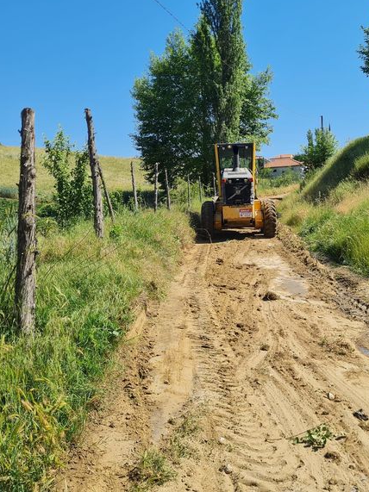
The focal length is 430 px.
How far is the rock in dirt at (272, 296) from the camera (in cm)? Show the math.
Opposite edges: (262, 296), (279, 296)
Physical span ≈ 29.0 cm
Span in pixels = 279 − 262 = 17 px
Depth = focal length × physical span ÷ span in pixels = 430 × 29.0 ÷ 17 = 733.5 cm
